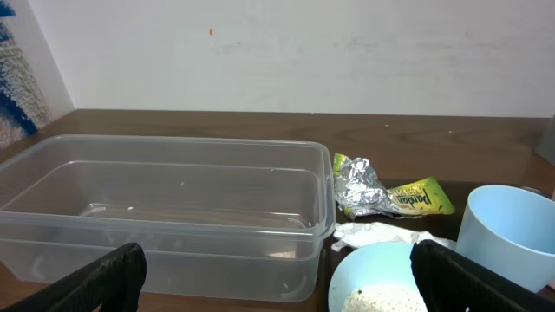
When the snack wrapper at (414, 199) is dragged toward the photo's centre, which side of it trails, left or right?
Right.
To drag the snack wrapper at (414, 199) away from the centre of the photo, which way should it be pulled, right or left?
Right.
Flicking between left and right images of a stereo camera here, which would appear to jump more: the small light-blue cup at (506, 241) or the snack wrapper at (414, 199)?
The small light-blue cup.
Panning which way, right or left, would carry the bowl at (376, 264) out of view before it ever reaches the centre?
Left.
